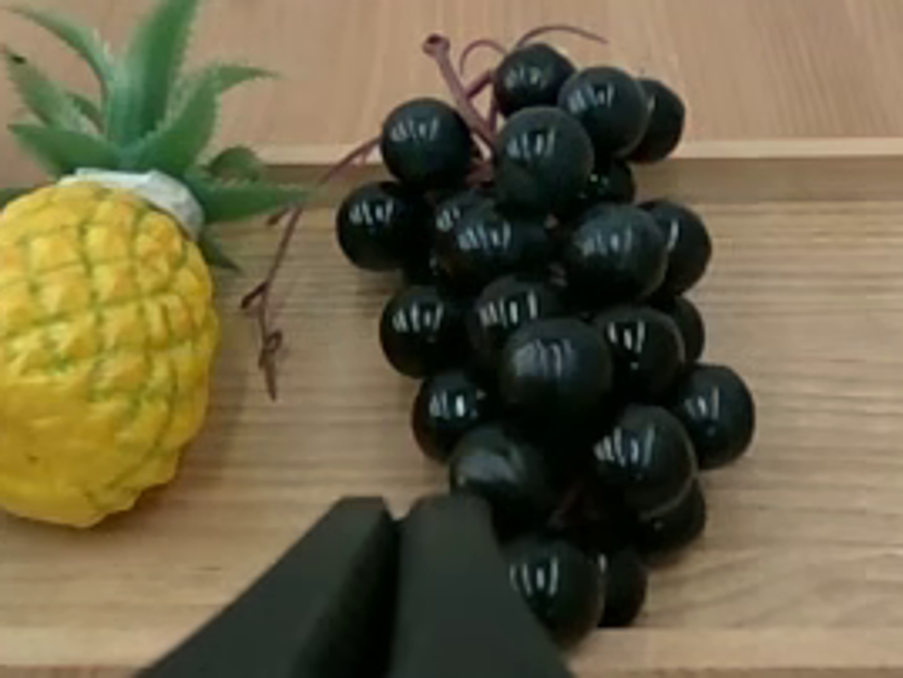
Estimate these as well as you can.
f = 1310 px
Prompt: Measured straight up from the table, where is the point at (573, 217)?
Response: 55 millimetres

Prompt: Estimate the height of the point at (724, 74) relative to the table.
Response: 0 millimetres

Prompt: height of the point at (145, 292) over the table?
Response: 57 millimetres

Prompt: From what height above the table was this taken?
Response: 218 millimetres

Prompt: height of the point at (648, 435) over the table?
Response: 46 millimetres

